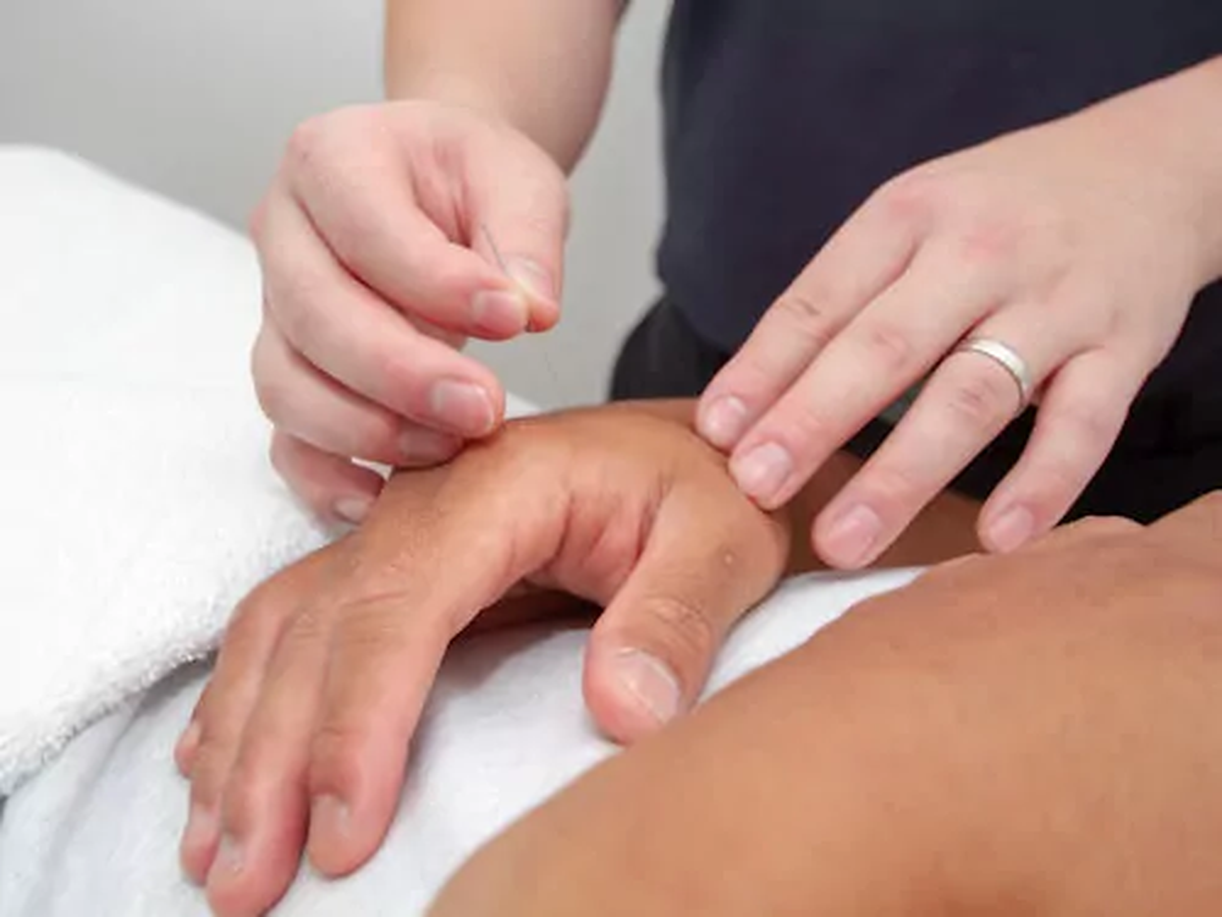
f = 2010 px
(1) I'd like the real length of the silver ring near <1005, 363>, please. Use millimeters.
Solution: 21 mm.
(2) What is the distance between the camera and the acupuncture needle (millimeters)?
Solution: 528 mm.
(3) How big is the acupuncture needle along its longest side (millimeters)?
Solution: 50 mm.
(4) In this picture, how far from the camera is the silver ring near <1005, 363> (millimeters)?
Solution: 517 mm.
